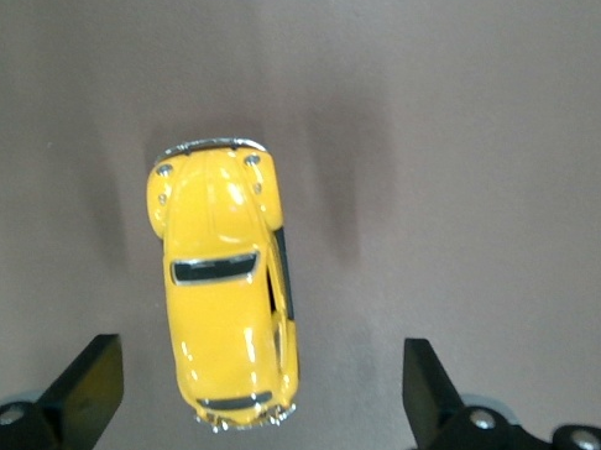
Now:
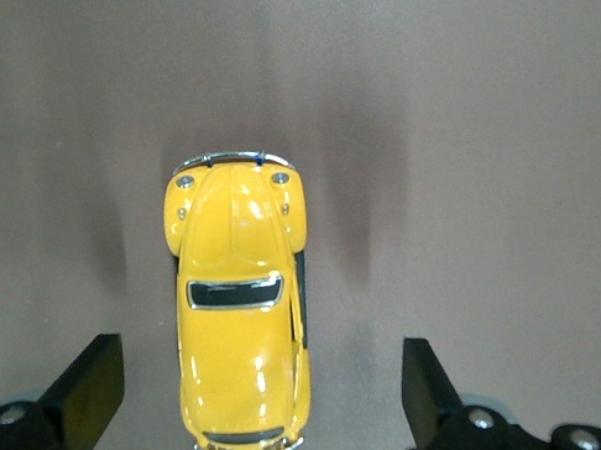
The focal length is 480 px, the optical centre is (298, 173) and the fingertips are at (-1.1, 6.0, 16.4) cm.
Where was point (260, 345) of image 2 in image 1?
[241, 315]
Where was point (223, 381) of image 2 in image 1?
[210, 351]
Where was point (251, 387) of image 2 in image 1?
[236, 355]
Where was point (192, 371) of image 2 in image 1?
[182, 344]
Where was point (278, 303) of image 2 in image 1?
[255, 275]
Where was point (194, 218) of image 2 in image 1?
[174, 202]
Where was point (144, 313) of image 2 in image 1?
[143, 297]
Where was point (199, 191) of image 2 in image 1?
[178, 177]
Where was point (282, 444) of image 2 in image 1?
[276, 411]
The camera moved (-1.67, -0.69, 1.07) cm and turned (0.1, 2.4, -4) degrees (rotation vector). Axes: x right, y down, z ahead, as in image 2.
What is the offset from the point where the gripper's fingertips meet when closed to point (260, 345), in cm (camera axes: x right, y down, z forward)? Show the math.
Match in image 1: (241, 315)
Lens distortion: small
With the camera's turn undone = (241, 315) rotated by (-0.1, -2.4, 4) degrees = (211, 312)
Disparity in x = 211 - 260 = -49 px
Pixels from centre = 211 - 298 = -87 px
Depth = (focal length × move right - pixels from centre × move ahead) / disparity = (480 × (-1.67) - (-87) × 1.07) / (-49) = (-801.6 - (-93.09)) / (-49) = -708.51 / (-49) = 14.5 cm
Right of the camera = (x - centre x) × depth / focal length = (260 - 298) × 14.5 / 480 = -1.1 cm
Down from the camera = (y - centre y) × depth / focal length = (345 - 173) × 14.5 / 480 = 5.2 cm
From the fingertips = (right, down, depth) - fingertips = (-1.1, 5.2, 14.5) - (-1.1, 6.0, 16.4) = (0.0, -0.8, -1.9) cm
Between the fingers? yes
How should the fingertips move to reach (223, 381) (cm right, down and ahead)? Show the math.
Match in image 1: (210, 351)
Lens distortion: small
With the camera's turn undone = (210, 351) rotated by (-0.1, -2.4, 4) degrees = (177, 346)
Disparity in x = 177 - 223 = -46 px
Pixels from centre = 177 - 298 = -121 px
Depth = (focal length × move right - pixels from centre × move ahead) / disparity = (480 × (-1.67) - (-121) × 1.07) / (-46) = (-801.6 - (-129.47)) / (-46) = -672.13 / (-46) = 14.6 cm
Right of the camera = (x - centre x) × depth / focal length = (223 - 298) × 14.6 / 480 = -2.3 cm
Down from the camera = (y - centre y) × depth / focal length = (381 - 173) × 14.6 / 480 = 6.3 cm
From the fingertips = (right, down, depth) - fingertips = (-2.3, 6.3, 14.6) - (-1.1, 6.0, 16.4) = (-1.2, 0.3, -1.8) cm
Between the fingers? yes
